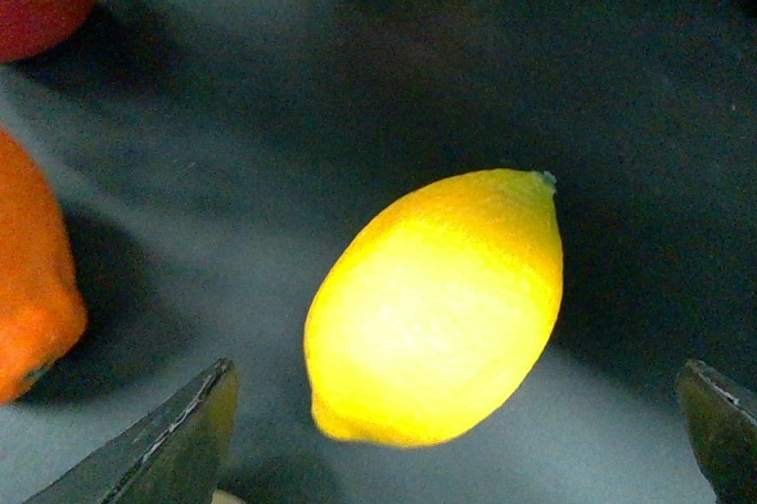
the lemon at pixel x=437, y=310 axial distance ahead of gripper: 0.024 metres
